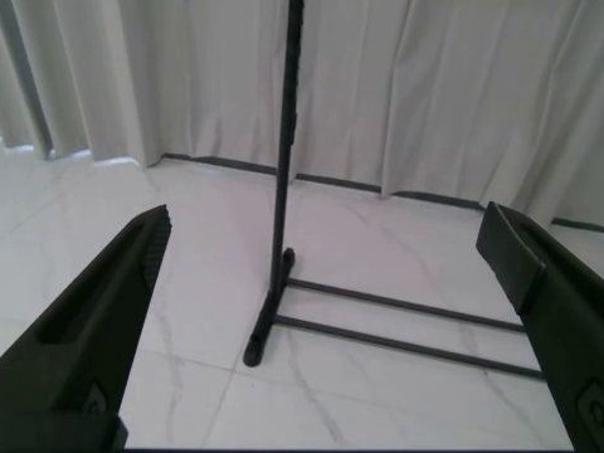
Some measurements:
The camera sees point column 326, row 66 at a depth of 143.2 centimetres.
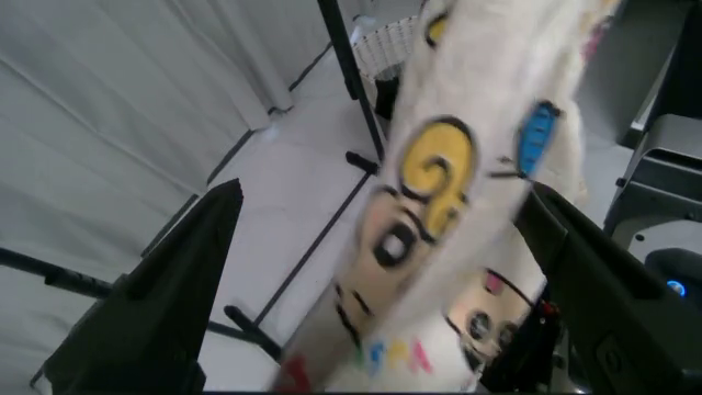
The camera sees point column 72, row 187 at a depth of 118.1 centimetres.
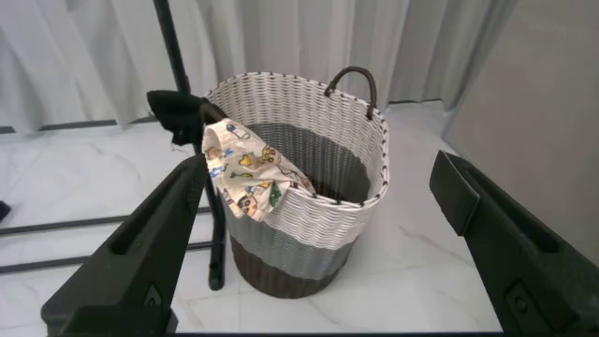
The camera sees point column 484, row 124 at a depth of 114.3 centimetres.
